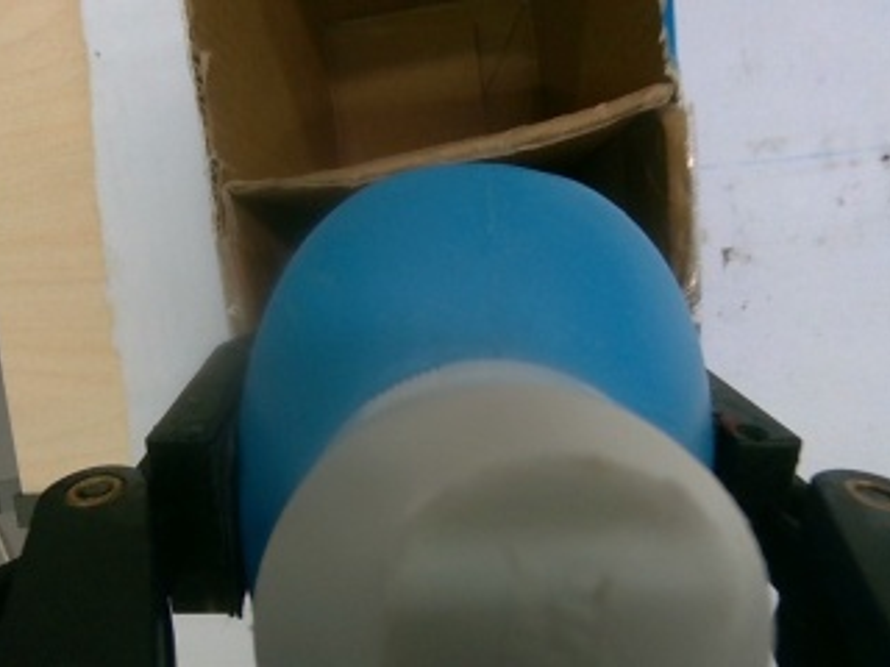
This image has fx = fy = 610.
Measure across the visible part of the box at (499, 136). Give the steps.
Real size: about 9.8 cm
Edges: (212, 165), (683, 118)
Size in pixels = sqrt((683 - 212)^2 + (165 - 118)^2) = 473 px
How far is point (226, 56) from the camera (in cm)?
14.4
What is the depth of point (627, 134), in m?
0.137
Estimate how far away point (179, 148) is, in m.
0.305
